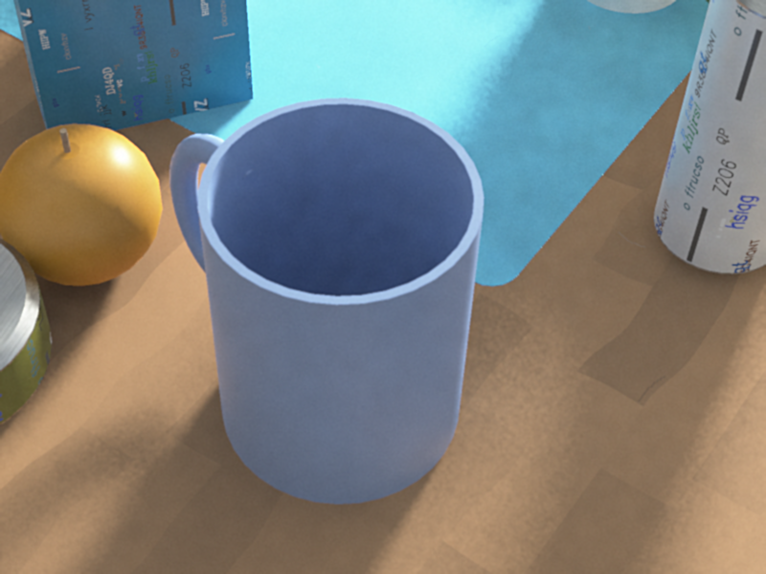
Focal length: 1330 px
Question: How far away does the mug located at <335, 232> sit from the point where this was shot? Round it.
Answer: 49 cm

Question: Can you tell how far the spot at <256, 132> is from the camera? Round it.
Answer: 43 cm

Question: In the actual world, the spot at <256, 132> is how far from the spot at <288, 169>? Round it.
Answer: 3 cm

